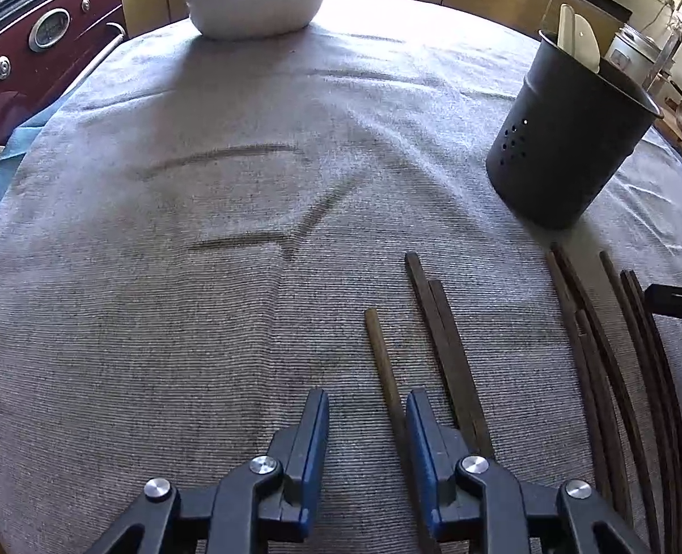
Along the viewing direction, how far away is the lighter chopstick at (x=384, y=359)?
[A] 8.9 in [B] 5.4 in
[B] 5.4 in

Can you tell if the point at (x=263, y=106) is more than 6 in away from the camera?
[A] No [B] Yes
[B] Yes

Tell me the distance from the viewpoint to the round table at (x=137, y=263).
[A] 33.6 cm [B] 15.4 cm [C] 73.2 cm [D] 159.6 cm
[B] 15.4 cm

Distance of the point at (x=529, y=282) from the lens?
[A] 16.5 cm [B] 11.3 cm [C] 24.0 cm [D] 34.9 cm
[A] 16.5 cm

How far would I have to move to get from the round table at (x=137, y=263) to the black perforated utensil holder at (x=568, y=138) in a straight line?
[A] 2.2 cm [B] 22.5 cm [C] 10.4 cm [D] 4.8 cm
[B] 22.5 cm

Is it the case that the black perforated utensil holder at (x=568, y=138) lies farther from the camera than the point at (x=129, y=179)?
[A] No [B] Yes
[A] No

